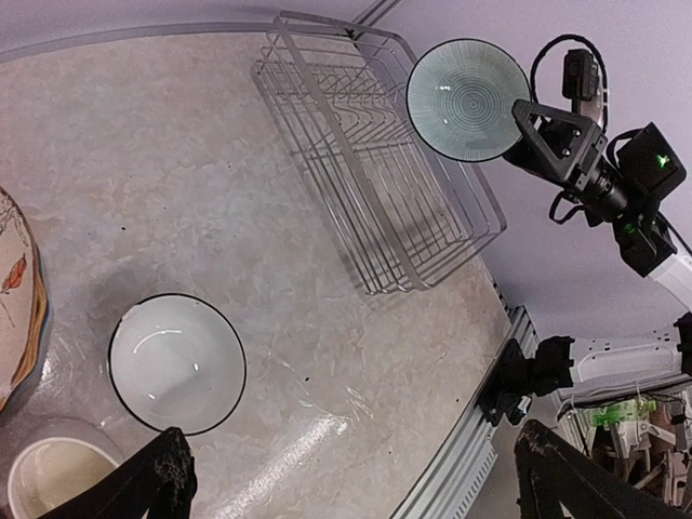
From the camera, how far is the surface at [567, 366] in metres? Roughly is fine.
0.53 metres
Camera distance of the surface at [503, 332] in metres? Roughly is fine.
0.71 metres
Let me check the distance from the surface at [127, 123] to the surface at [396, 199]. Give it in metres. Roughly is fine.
0.42 metres
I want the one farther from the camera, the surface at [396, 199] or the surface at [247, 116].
the surface at [396, 199]
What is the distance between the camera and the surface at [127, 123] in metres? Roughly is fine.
0.36 metres
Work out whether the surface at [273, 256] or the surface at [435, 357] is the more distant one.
the surface at [435, 357]
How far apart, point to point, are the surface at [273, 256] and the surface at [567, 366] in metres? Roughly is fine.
0.48 metres
